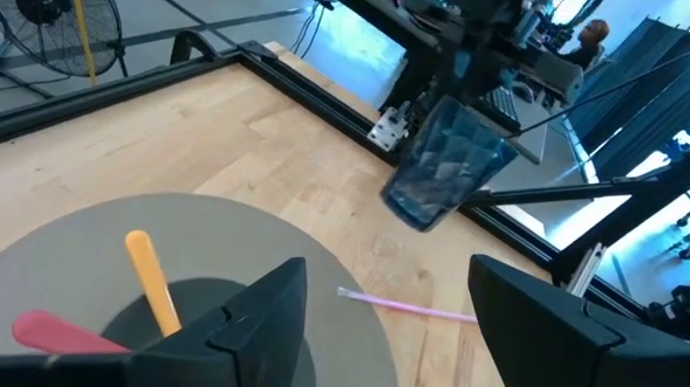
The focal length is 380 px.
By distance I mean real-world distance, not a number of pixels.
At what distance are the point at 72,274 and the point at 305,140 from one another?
0.395m

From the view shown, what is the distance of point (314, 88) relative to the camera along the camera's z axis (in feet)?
2.485

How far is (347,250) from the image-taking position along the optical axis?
1.660 ft

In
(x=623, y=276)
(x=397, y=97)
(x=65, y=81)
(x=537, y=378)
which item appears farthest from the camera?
(x=623, y=276)

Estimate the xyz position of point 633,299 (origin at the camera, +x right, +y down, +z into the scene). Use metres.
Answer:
(0.600, 0.222, 0.767)

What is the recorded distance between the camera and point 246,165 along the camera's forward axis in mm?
534

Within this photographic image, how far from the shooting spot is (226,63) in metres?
0.697

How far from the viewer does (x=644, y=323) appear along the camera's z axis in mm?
720

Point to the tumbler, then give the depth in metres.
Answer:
(444, 164), 0.353 metres

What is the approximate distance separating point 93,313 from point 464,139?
1.155 ft

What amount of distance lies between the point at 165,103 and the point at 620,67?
17.488 feet

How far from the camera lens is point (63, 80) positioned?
1711 millimetres

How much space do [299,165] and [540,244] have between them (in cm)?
50.5

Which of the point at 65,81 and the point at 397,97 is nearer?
the point at 397,97

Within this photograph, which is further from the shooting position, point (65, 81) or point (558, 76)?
point (65, 81)

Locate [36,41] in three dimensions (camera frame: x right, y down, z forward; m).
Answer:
(-1.253, -0.620, 1.566)

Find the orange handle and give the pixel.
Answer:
(150, 275)

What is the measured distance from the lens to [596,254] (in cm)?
65.9

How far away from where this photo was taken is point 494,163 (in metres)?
0.339
